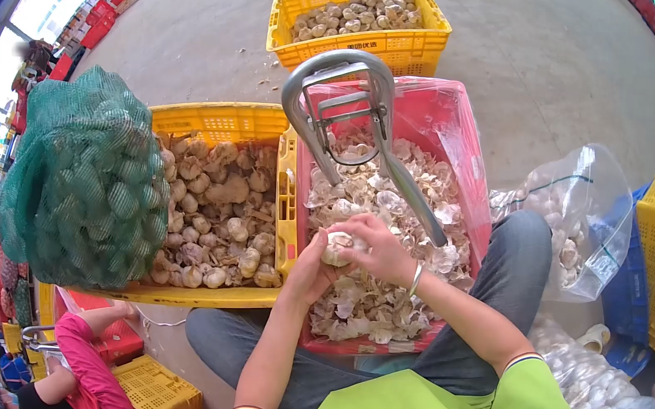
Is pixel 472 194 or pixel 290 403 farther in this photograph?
pixel 472 194

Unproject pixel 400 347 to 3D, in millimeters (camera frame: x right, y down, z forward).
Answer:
(145, 284, 440)

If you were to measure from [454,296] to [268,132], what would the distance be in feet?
1.73

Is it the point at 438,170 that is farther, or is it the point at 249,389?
the point at 438,170

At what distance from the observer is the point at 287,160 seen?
1.555 ft

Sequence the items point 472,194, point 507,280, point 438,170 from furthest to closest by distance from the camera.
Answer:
point 438,170, point 472,194, point 507,280

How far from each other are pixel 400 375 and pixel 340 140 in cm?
55.7

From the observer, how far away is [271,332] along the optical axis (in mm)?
339

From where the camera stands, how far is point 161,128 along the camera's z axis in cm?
50.9

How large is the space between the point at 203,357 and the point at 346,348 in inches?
11.03

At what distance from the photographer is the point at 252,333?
0.39 meters

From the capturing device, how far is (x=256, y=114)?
512mm

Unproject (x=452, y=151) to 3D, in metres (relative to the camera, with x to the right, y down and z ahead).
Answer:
(0.294, -0.129, 0.548)

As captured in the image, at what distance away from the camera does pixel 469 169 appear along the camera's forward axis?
51.0 centimetres

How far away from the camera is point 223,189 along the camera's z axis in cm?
59.8

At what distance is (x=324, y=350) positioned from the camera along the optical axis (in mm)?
460

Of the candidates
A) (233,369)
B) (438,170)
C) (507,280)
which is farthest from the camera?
(438,170)

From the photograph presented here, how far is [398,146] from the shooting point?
0.65 meters

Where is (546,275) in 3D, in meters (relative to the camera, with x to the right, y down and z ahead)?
(0.335, 0.103, 0.275)

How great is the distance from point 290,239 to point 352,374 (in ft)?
0.93

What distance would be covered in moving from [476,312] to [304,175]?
0.43 meters

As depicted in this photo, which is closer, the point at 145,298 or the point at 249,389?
the point at 249,389

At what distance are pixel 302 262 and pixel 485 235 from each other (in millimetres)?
378
